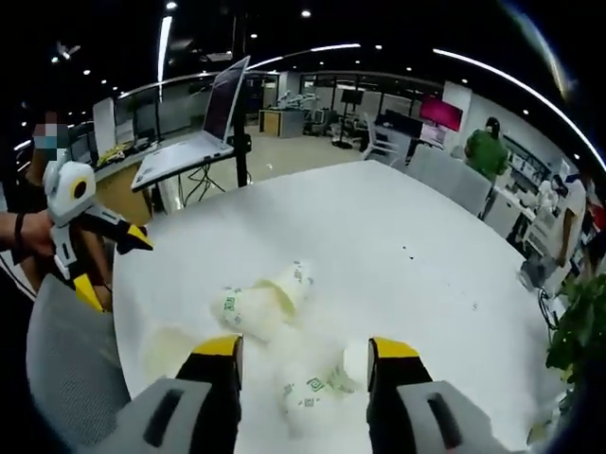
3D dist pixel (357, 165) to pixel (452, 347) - 86.8 cm
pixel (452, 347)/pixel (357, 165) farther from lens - pixel (357, 165)
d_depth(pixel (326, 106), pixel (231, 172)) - 187.8 cm
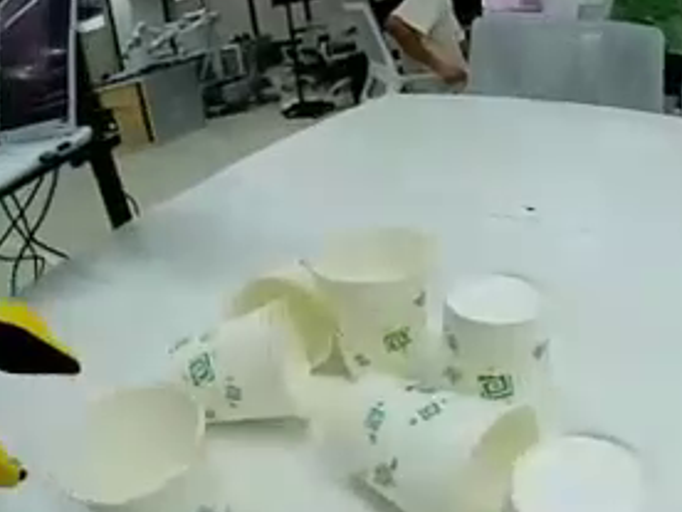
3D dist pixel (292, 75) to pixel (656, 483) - 520.0 cm
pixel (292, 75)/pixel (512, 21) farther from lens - pixel (292, 75)
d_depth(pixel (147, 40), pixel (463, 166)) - 397.0 cm
